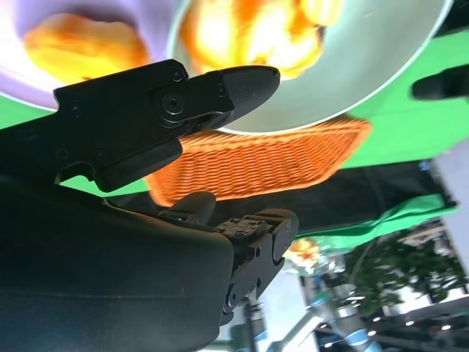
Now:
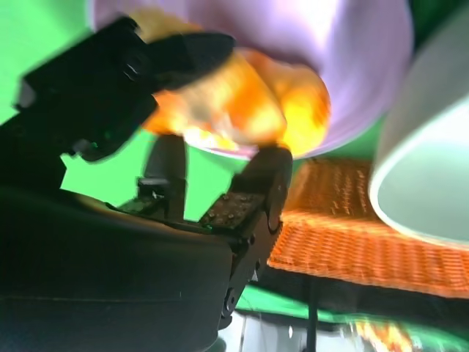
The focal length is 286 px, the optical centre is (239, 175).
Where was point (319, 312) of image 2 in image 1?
hidden
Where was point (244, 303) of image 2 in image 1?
hidden
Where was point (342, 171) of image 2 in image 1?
hidden
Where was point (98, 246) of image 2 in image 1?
on the gripper
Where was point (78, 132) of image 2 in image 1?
on the gripper
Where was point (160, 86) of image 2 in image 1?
on the gripper
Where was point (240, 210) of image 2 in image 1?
on the gripper
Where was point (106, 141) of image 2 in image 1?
on the gripper
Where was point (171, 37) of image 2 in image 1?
on the gripper
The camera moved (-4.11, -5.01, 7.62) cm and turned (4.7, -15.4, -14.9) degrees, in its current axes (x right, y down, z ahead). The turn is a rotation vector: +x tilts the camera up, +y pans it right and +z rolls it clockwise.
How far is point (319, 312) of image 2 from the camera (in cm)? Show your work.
In image 1: hidden, so can't triangulate
Estimated depth ≈ 82.1 cm
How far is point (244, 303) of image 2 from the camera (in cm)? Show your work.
In image 1: hidden, so can't triangulate
Estimated depth ≈ 99.3 cm
